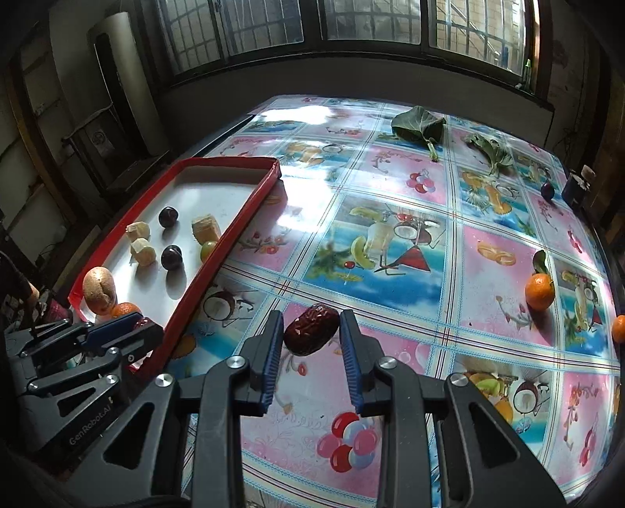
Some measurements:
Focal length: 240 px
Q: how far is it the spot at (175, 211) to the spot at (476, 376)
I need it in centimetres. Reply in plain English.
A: Going straight from the spot at (175, 211) to the spot at (476, 376) covers 37.4 cm.
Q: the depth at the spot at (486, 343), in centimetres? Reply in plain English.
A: Seen from the camera, the spot at (486, 343) lies at a depth of 15.4 cm.
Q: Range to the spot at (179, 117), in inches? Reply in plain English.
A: Relative to the camera, the spot at (179, 117) sits at a depth of 57.4 in.
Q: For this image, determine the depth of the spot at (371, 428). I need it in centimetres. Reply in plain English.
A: The estimated depth of the spot at (371, 428) from the camera is 13.2 cm.
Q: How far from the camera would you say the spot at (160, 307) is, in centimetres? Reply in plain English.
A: The spot at (160, 307) appears at a camera distance of 20.7 cm.
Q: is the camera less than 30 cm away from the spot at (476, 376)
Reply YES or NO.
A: YES
